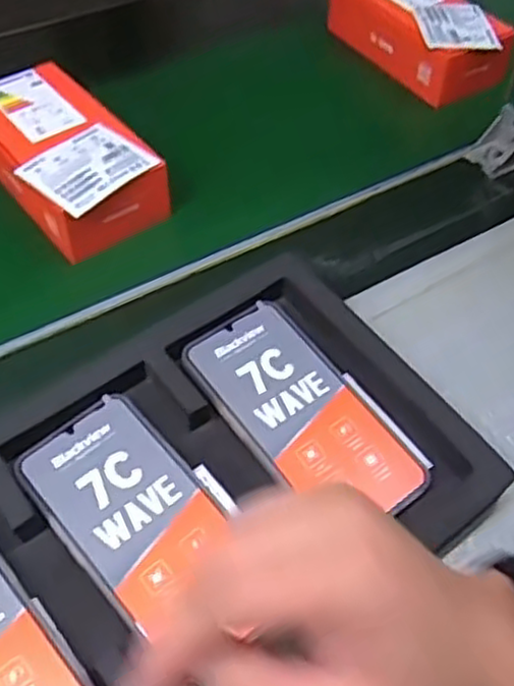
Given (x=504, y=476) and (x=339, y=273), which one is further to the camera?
(x=339, y=273)

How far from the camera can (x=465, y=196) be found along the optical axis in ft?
2.030

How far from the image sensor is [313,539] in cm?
22.6

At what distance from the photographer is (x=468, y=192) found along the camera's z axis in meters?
0.623

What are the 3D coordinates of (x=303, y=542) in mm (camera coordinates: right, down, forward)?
(14, 61, 226)

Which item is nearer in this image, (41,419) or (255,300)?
(41,419)

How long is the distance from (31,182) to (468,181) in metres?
0.365

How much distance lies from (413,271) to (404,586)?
1.287ft

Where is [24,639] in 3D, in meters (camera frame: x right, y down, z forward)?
(-0.119, 0.152, 0.389)

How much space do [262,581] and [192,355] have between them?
0.892ft

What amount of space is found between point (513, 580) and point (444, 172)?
0.421m

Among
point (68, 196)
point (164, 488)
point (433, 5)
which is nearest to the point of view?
point (164, 488)

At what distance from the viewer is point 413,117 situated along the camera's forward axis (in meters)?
0.739

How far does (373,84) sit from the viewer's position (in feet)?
2.467

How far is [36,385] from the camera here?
0.487 m

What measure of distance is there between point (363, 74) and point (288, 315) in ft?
1.222

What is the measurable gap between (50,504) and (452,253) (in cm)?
36.3

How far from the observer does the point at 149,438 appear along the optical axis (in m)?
0.452

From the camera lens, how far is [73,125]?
0.595 m

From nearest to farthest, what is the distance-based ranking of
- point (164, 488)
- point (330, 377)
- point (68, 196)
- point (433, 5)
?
1. point (164, 488)
2. point (330, 377)
3. point (68, 196)
4. point (433, 5)

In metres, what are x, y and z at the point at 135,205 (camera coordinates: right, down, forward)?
(-0.094, -0.108, 0.572)

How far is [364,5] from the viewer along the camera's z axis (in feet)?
2.468

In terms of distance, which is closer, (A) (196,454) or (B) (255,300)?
(A) (196,454)
